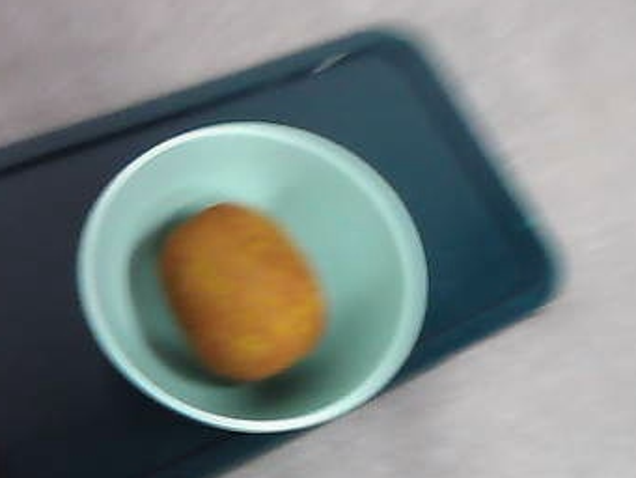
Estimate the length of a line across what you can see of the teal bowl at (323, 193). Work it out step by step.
Real size ≈ 12.7 cm
Edge pixels: (79, 277), (426, 277)
Apparent size = 426 - 79 = 347 px
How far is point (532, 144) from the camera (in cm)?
43.1
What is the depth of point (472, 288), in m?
0.39
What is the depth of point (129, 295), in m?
0.33
